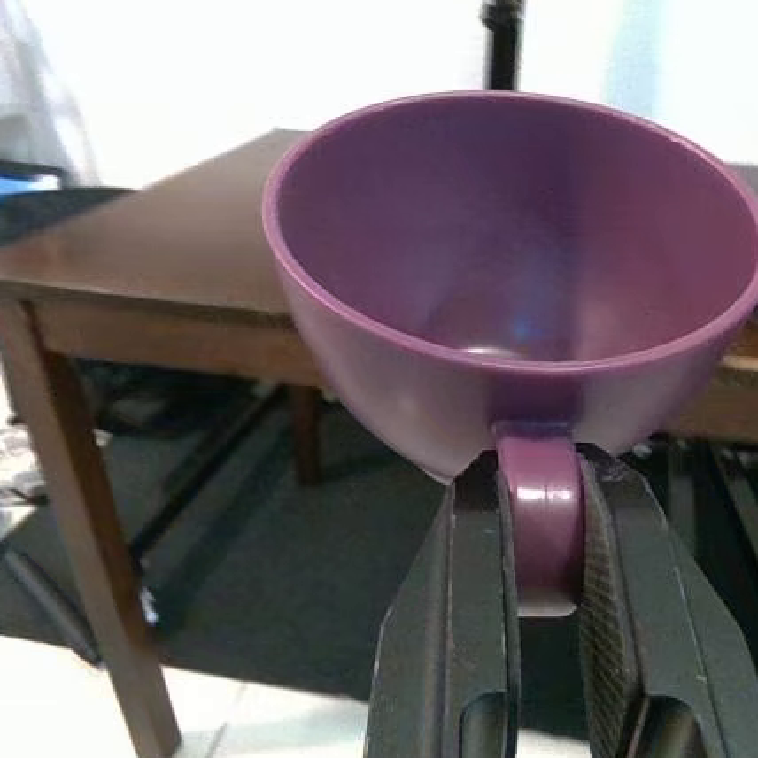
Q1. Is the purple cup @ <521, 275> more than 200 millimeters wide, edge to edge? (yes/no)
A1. no

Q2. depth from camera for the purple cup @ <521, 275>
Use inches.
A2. The depth is 7.0 inches.

